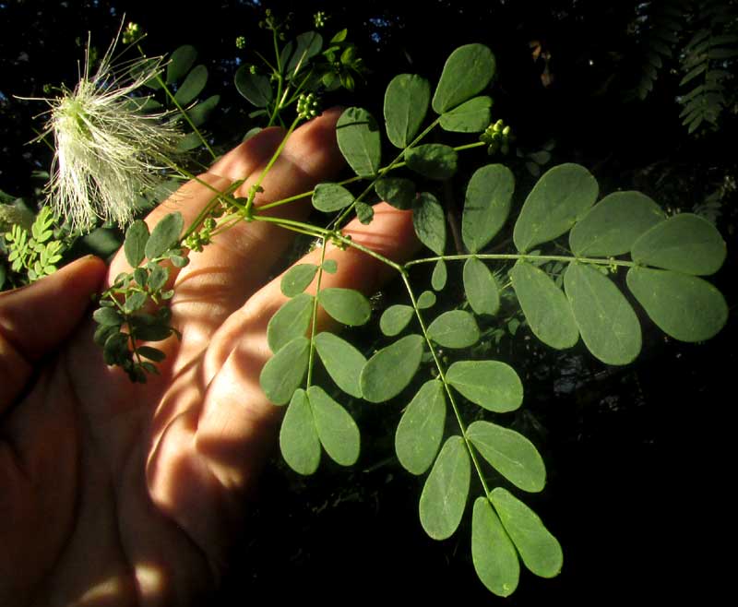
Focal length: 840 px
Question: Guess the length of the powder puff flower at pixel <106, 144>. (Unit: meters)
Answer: 0.06 m

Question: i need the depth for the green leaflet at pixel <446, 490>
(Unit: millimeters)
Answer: 194 mm

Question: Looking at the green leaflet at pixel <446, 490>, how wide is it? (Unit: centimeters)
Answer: 1 cm

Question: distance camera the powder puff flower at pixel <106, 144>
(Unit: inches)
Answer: 10 in

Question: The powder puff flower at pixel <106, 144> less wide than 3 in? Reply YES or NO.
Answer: YES

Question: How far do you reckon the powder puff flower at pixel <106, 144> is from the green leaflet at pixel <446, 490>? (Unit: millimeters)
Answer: 144 mm

